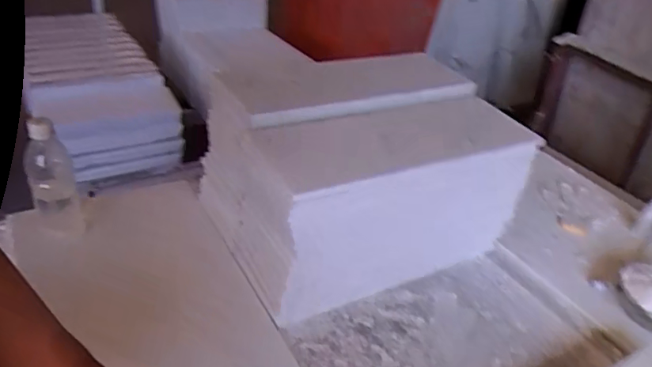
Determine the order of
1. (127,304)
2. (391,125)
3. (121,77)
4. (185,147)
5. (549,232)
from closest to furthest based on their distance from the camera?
(127,304), (391,125), (549,232), (185,147), (121,77)

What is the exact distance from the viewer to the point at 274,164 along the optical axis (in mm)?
693

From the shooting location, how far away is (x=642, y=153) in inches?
83.68

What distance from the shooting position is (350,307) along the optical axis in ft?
2.717

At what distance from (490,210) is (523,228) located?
176 mm

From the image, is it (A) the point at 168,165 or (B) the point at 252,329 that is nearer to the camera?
(B) the point at 252,329

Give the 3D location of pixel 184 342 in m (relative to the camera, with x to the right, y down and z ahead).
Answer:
(-0.193, 0.218, 0.704)

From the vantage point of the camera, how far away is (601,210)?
3.787ft

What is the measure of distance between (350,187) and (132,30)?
2.290m

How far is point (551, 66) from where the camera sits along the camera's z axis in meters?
2.461

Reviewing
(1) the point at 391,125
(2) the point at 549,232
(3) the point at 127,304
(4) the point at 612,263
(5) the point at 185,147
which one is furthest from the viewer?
(5) the point at 185,147

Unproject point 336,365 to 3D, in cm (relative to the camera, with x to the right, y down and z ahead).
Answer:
(1.5, 25.7, 73.1)

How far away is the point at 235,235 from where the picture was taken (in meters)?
0.857

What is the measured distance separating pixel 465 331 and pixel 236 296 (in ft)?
1.196

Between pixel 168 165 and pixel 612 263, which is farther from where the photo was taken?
pixel 168 165

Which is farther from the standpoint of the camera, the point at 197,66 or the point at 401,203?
the point at 197,66

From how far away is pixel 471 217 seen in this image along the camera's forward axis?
2.931ft

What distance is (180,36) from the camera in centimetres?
233.6

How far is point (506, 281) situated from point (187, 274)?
56.1 centimetres

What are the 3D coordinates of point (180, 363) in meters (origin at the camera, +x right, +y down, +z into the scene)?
(-0.192, 0.237, 0.678)

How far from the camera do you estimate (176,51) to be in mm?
2377

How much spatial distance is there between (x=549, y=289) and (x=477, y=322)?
20.1cm

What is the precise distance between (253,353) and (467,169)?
1.350 feet
